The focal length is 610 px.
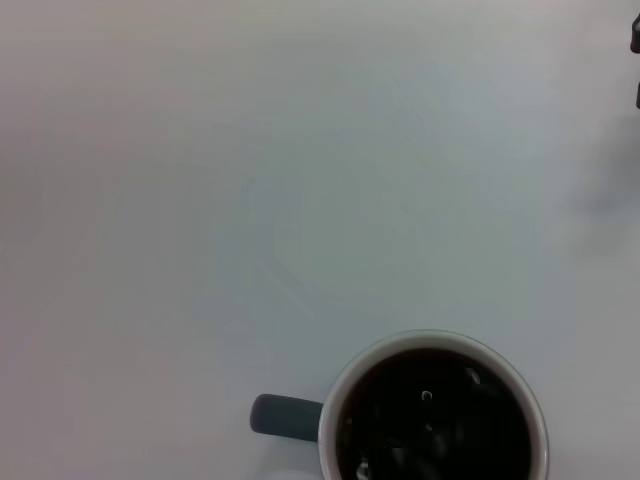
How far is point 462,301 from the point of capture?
1.032 ft

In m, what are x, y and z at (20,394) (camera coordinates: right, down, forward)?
(-0.164, 0.086, 0.346)

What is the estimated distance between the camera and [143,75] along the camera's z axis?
0.406 metres

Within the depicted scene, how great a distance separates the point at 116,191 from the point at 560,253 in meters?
0.259

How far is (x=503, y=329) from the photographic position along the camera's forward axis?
0.306m

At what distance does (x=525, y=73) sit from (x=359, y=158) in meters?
0.106

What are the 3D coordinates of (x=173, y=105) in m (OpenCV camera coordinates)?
(-0.090, -0.088, 0.393)

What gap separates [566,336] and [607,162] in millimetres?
97

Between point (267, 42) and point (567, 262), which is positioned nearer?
point (567, 262)

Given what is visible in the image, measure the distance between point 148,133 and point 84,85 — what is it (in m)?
0.065

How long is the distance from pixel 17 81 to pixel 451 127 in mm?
296

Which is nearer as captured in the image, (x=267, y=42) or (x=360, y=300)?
(x=360, y=300)

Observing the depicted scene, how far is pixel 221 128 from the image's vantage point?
0.380 meters

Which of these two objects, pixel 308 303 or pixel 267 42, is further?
pixel 267 42

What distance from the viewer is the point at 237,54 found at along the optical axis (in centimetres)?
39.6

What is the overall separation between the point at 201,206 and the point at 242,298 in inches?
2.54

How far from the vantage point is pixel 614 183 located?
12.60 inches

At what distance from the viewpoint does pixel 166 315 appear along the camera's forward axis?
1.132 ft

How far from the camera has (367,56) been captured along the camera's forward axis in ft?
1.236

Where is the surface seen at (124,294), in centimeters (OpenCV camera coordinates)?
(-10.9, 3.0, 35.5)

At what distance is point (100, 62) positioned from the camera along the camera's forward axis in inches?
16.41
